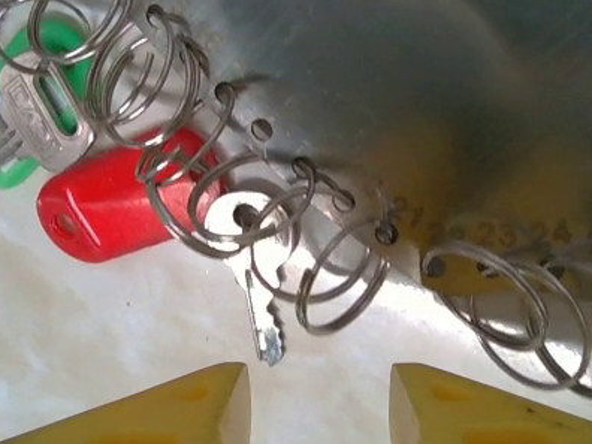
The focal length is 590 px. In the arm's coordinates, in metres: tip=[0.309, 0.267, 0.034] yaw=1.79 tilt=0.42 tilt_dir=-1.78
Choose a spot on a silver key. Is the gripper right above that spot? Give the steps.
Silver key: pixel (272, 251)
Spot straight below the gripper: (365, 319)
Gap right in the picture ≈ -0.019 m
Gap up in the picture ≈ 0.010 m
Picture right, in the arm's axes = (cos(yaw), sin(yaw)) = (cos(1.79), sin(1.79)) = (-0.217, 0.976)
Picture up, in the arm's axes = (-sin(yaw), cos(yaw)) = (-0.976, -0.217)
Move = gap right × picture right + gap up × picture up = -0.019 × (-0.217, 0.976) + 0.010 × (-0.976, -0.217) = (-0.006, -0.021) m
Target = tip + move = (0.309, 0.267) + (-0.006, -0.021) = (0.303, 0.246) m
Length of the move = √((-0.006)² + (-0.021)²) = 0.022 m
Lined up (within 0.02 m)? 0.022 ≥ 0.02, so no
